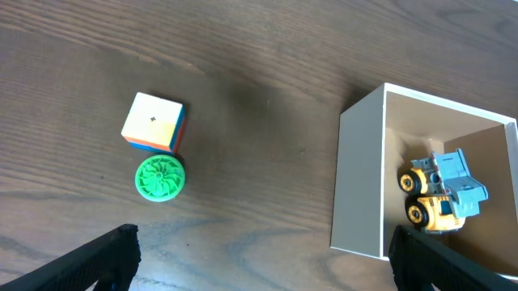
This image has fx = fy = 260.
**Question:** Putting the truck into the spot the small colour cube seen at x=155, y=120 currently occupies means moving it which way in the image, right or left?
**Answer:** left

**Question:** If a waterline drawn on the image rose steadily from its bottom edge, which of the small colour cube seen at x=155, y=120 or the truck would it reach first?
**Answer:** the truck

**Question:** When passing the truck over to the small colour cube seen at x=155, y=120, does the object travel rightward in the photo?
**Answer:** no

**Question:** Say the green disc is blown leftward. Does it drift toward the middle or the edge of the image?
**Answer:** the edge

